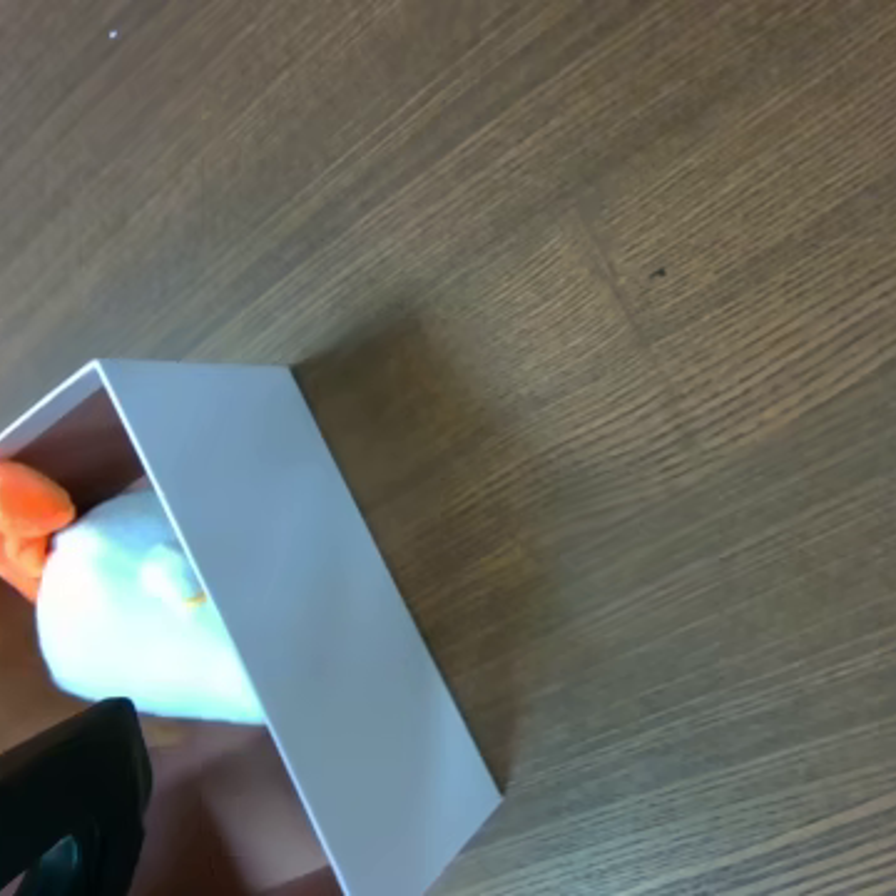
Quick one: lateral offset from the jaws to the white plush? Answer in a sentence.

I'd say 0.145 m left.

How much reach is still needed along the approach axis to get level with the white plush? Tell me briefly.

0.152 m from the fingertips.

